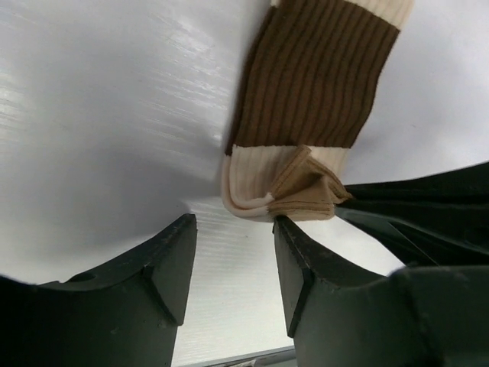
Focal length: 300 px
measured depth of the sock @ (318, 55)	5.3 inches
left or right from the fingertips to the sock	right
